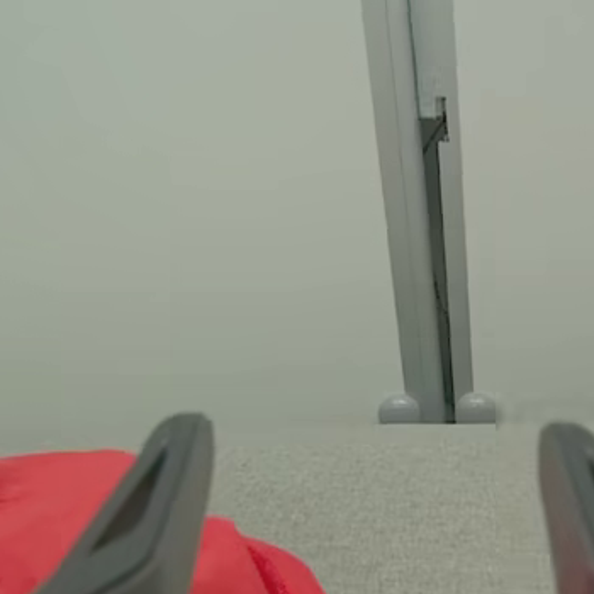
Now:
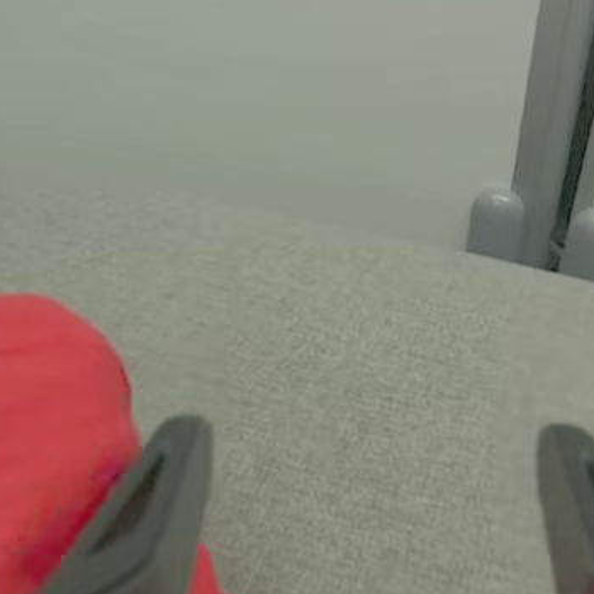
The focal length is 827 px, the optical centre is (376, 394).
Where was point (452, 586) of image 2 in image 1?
[372, 573]
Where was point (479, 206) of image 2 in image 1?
[384, 410]
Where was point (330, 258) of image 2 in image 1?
[272, 439]
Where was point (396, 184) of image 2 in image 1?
[318, 409]
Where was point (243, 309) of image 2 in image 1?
[220, 473]
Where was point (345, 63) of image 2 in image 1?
[262, 330]
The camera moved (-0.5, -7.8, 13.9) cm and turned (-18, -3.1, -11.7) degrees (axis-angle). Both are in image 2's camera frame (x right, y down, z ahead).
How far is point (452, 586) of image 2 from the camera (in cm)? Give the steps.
In image 1: (372, 573)
Lens distortion: small
Corrected for the turn = (372, 573) rotated by (18, 3.1, 11.7) degrees = (407, 312)
Disparity in y = 312 - 586 = -274 px
Pixels from centre = 312 - 394 = -82 px
Depth = (focal length × move down - pixels from centre × move ahead) / disparity = (827 × (-7.8) - (-82) × 13.9) / (-274) = (-6450.6 - (-1139.8)) / (-274) = -5310.8 / (-274) = 19.4 cm
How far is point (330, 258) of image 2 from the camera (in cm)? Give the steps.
In image 1: (272, 439)
Lens distortion: small
Corrected for the turn = (272, 439) rotated by (18, 3.1, 11.7) degrees = (334, 158)
Disparity in y = 158 - 258 = -100 px
Pixels from centre = 158 - 394 = -236 px
Depth = (focal length × move down - pixels from centre × move ahead) / disparity = (827 × (-7.8) - (-236) × 13.9) / (-100) = (-6450.6 - (-3280.4)) / (-100) = -3170.2 / (-100) = 31.7 cm
